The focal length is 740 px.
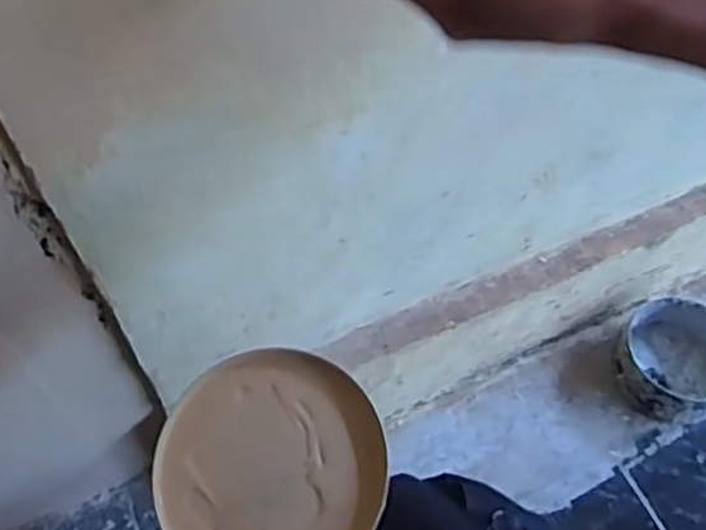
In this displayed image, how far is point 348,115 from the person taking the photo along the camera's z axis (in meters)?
0.588

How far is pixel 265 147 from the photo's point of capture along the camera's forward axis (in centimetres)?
57.9

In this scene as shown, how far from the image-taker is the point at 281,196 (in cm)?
63.2

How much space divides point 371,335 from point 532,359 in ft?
0.939

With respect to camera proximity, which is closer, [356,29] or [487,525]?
[356,29]

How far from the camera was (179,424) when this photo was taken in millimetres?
512

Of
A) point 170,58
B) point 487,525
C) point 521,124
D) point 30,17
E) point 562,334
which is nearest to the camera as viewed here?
point 30,17

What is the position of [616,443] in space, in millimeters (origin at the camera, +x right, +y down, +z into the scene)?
(347, 231, 1012)

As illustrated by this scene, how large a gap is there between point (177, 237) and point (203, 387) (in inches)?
5.72

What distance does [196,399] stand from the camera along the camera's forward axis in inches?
20.45

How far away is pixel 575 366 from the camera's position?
3.482 feet

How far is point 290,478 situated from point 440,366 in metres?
0.512

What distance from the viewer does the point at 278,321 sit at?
0.797 meters

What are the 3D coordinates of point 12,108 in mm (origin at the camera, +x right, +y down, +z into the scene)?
(-212, -98, 449)

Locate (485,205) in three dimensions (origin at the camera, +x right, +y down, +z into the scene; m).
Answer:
(0.142, -0.066, 0.797)

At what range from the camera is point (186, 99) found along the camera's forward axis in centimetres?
50.4

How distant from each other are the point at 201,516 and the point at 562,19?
371mm

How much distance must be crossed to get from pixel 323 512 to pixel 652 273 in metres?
0.740

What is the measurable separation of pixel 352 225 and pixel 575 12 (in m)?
0.445

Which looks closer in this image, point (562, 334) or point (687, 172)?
point (687, 172)

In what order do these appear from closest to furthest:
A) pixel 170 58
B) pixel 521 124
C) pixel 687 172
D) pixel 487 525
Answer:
pixel 170 58 < pixel 521 124 < pixel 487 525 < pixel 687 172

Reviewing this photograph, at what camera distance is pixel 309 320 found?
829mm

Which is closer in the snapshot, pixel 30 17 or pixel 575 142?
pixel 30 17
